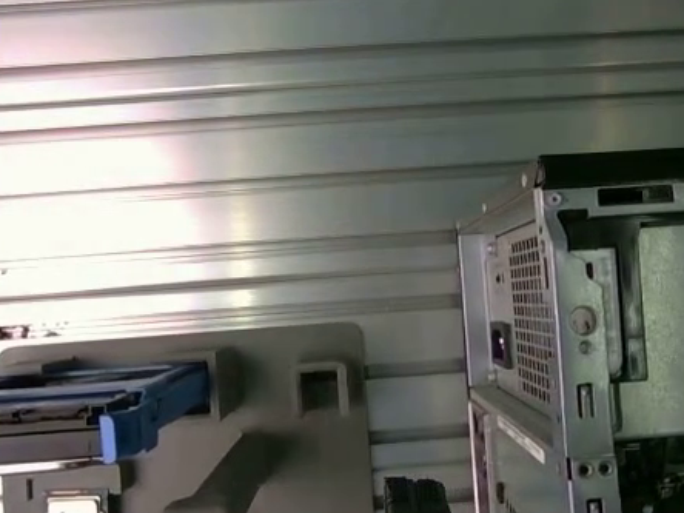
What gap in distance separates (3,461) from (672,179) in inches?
10.05

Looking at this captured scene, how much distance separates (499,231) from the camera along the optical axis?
0.319 m

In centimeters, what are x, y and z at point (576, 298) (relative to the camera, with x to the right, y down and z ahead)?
(7.9, 1.4, 20.0)

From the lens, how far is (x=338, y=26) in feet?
1.267

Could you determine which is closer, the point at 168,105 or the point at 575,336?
the point at 575,336

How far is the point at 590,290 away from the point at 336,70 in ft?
0.789

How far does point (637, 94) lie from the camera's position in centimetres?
38.0

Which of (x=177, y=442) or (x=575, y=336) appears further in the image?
(x=177, y=442)

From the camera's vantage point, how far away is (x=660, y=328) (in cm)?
21.3

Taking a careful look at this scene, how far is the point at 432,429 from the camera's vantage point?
1.206ft

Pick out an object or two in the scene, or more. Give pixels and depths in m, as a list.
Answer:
- grey fixture (265, 466): 0.360 m
- disk (31, 418): 0.221 m

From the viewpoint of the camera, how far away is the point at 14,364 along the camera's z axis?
1.195 ft

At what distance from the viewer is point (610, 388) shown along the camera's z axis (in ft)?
0.690

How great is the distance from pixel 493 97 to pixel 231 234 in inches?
7.26

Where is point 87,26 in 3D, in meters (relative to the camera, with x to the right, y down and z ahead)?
(-0.159, -0.143, 0.389)

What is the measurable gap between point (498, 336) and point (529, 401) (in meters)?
0.052

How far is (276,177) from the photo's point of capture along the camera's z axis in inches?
14.98
